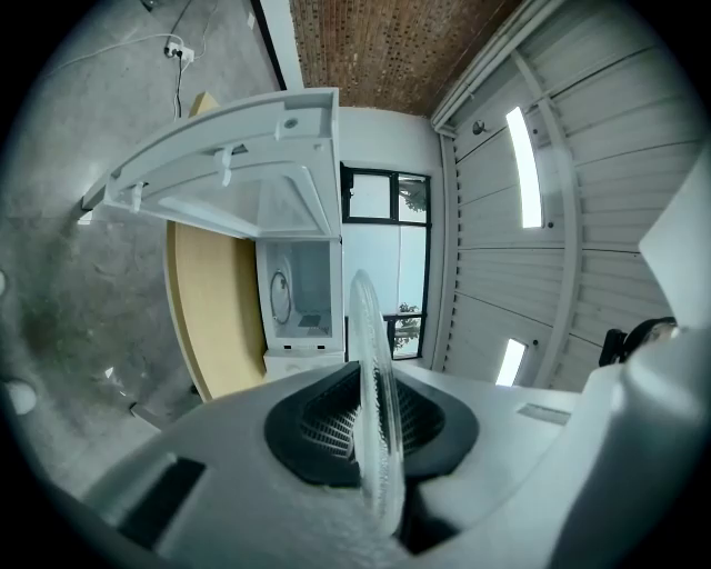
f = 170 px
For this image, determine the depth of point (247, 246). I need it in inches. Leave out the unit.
15.1
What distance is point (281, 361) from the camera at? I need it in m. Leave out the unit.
0.426
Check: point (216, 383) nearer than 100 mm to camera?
No
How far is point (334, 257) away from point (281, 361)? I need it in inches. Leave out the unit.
13.0
